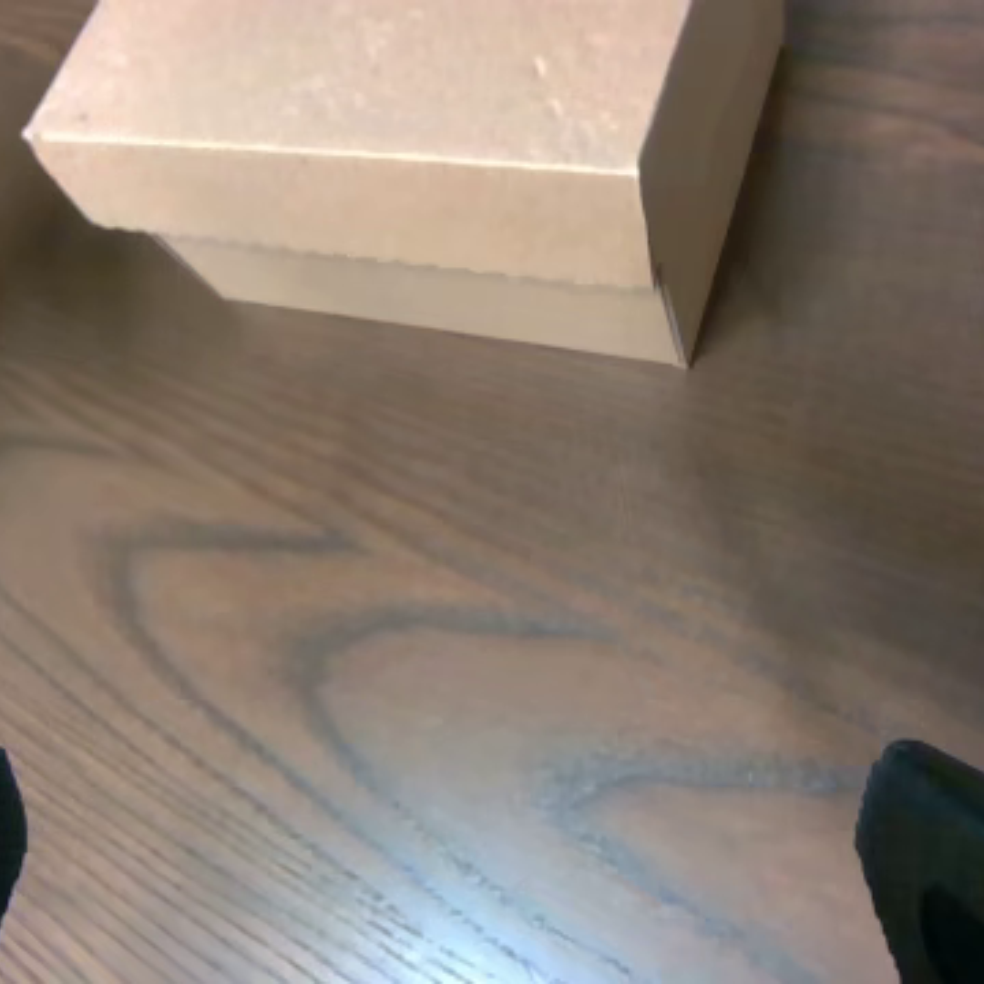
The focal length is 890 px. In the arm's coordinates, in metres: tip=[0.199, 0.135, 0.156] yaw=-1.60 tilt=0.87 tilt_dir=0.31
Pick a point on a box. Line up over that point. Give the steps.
Box: at (452, 165)
Spot straight below the gripper: (663, 831)
Offset right in the picture ≈ -0.021 m
Offset up in the picture ≈ 0.146 m
Picture right, in the arm's axes = (cos(yaw), sin(yaw)) = (cos(-1.60), sin(-1.60)) = (-0.029, -1.000)
Picture up, in the arm's axes = (-sin(yaw), cos(yaw)) = (1.000, -0.029)
Move = offset right · picture right + offset up · picture up = -0.021 · (-0.029, -1.000) + 0.146 · (1.000, -0.029) = (0.147, 0.017) m
Target = tip + move = (0.199, 0.135) + (0.147, 0.017) = (0.346, 0.152) m
Length of the move = √(0.147² + 0.017²) = 0.148 m
Lined up before moving (within 0.02 m)? 0.148 ≥ 0.02, so no
